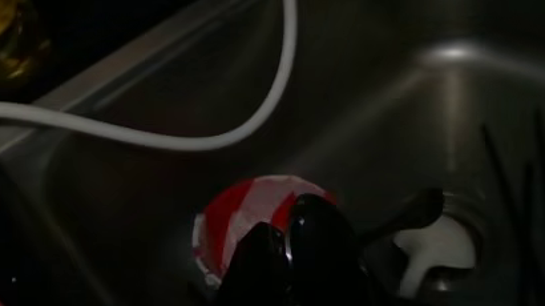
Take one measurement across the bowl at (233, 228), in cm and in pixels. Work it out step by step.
Real span ≈ 12.2 cm
Edges: (194, 256), (303, 180)
Apparent span = √((303 - 194)² + (256 - 180)²) = 133 px
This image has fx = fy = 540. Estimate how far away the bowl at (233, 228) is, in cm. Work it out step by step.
Distance = focal length × real span / apparent span = 540 × 12.2 / 133 = 49.5 cm
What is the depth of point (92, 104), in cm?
41.5
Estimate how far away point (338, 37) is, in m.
0.537
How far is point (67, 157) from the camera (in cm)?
39.5
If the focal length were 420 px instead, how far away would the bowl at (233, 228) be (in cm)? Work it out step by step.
Distance = focal length × real span / apparent span = 420 × 12.2 / 133 = 38.5 cm
